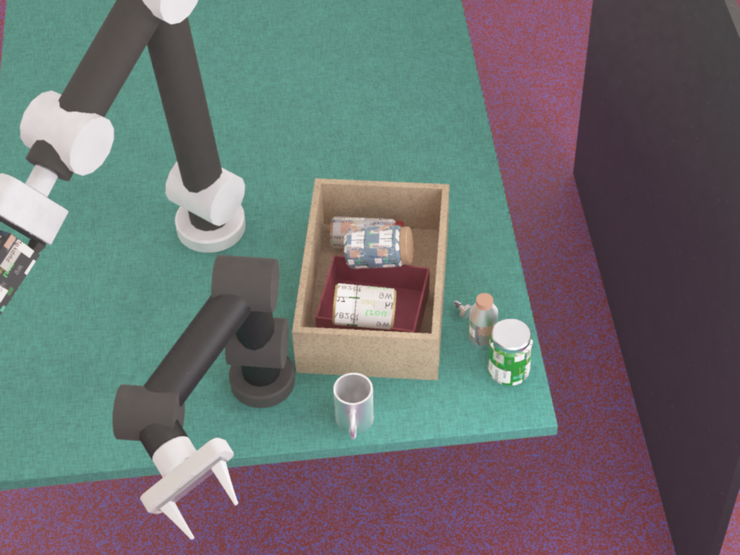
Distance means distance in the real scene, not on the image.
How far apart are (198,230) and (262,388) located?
411 millimetres

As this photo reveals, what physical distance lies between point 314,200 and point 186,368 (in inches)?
22.36

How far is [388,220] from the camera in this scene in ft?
9.452

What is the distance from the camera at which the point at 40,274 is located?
289.6 cm

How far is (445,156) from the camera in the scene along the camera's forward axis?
308.0 cm

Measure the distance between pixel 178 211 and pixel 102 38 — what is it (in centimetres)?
58.4

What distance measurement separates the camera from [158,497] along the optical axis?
2.337 metres

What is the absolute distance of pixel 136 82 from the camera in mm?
3251

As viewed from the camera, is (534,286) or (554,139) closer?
(534,286)

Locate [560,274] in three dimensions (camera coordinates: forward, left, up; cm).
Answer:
(387.0, -49.7, 0.9)

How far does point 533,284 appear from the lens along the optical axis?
3.850 m

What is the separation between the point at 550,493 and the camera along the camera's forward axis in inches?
135.42

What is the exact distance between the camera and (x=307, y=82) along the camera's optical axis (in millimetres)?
3236

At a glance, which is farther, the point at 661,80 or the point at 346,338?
the point at 661,80

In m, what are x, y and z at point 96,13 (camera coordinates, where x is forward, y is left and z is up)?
(3.405, 0.627, 0.605)

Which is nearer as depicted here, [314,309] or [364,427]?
[364,427]

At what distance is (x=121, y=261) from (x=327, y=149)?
0.502 meters
